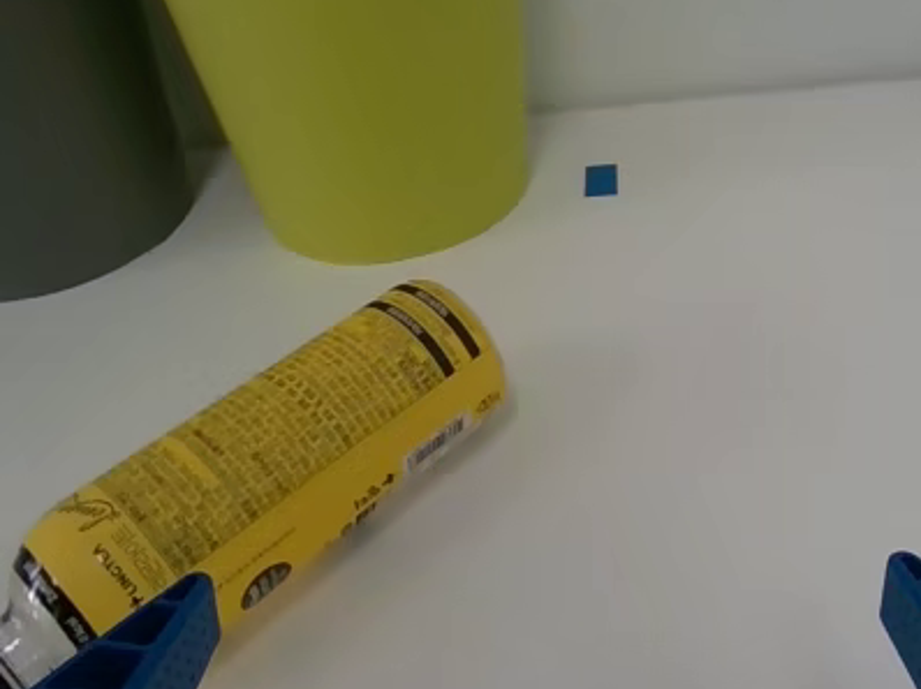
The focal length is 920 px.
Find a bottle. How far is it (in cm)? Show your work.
Position in the image: (278, 477)
Edges: (188, 420), (288, 576)
Span in the image = √((288 - 188)² + (576 - 420)²) = 185 px
Physical span ≈ 6.1 cm
Distance = focal length × physical span / span in the image = 920 × 6.1 / 185 = 30.3 cm
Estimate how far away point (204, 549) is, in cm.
27.5
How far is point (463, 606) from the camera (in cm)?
30.7
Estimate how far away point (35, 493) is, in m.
0.37
